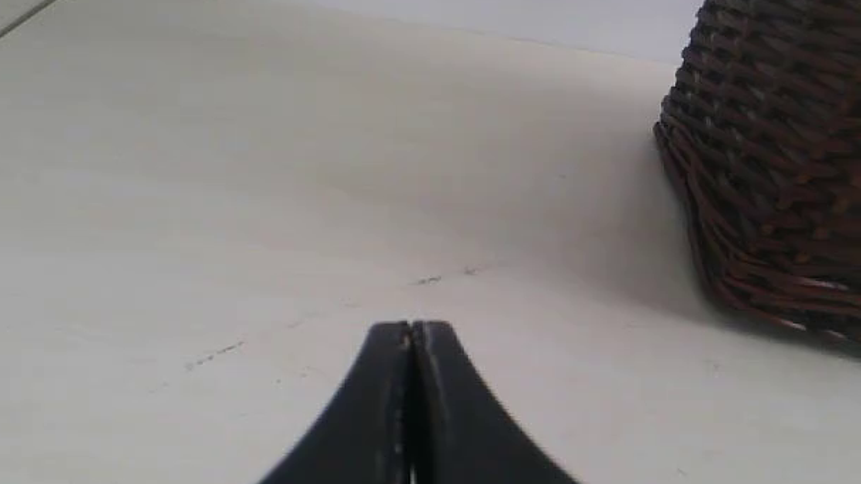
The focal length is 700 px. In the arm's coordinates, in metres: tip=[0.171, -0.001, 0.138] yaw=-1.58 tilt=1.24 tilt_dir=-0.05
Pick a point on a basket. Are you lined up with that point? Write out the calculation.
Basket: pixel (783, 119)
Spot straight below the gripper: below the picture
Gap right in the picture ≈ 0.206 m
Gap up in the picture ≈ 0.233 m
Picture right, in the arm's axes = (cos(yaw), sin(yaw)) = (cos(-1.58), sin(-1.58)) = (-0.009, -1.000)
Picture up, in the arm's axes = (-sin(yaw), cos(yaw)) = (1.000, -0.009)
Move = gap right * picture right + gap up * picture up = 0.206 * (-0.009, -1.000) + 0.233 * (1.000, -0.009) = (0.231, -0.208) m
New position = tip + move = (0.171, -0.001) + (0.231, -0.208) = (0.402, -0.209) m
Distance to move = sqrt(0.231^2 + (-0.208)^2) = 0.311 m
Lined up (within 0.02 m)? 0.311 >= 0.02, so no
